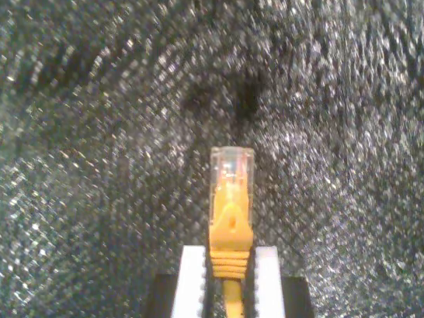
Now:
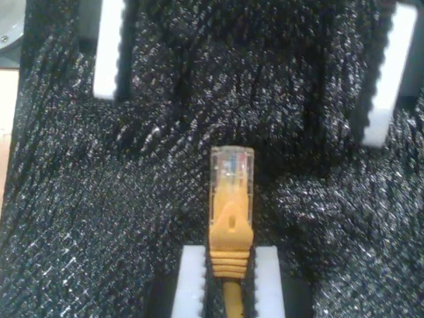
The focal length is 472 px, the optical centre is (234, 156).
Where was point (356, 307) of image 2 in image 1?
[318, 239]
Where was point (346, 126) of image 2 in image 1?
[315, 49]
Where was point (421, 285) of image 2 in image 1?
[386, 216]
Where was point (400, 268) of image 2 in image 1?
[365, 200]
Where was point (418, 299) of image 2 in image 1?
[382, 231]
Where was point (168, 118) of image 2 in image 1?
[120, 39]
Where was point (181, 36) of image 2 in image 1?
out of view
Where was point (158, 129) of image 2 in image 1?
[108, 50]
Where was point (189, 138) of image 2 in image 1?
[143, 62]
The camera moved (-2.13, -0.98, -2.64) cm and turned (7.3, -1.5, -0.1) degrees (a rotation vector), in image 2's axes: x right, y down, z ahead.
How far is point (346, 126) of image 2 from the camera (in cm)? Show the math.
In image 1: (315, 49)
Lens distortion: small
Without the rotation = (315, 49) rotated by (-7.3, 1.5, 0.1) degrees = (326, 111)
Parallax in x = 326 - 346 = -20 px
Pixels from centre = 326 - 234 = 92 px
Depth = (focal length × move right - pixels from centre × move ahead) / parallax = (472 × (-2.13) - 92 × (-2.64)) / (-20) = (-1005.36 - (-242.88)) / (-20) = -762.48 / (-20) = 38.1 cm
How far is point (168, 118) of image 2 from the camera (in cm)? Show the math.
In image 1: (120, 39)
Lens distortion: small
Without the rotation = (120, 39) rotated by (-7.3, 1.5, 0.1) degrees = (136, 102)
Parallax in x = 136 - 168 = -32 px
Pixels from centre = 136 - 234 = -98 px
Depth = (focal length × move right - pixels from centre × move ahead) / parallax = (472 × (-2.13) - (-98) × (-2.64)) / (-32) = (-1005.36 - 258.72) / (-32) = -1264.08 / (-32) = 39.5 cm
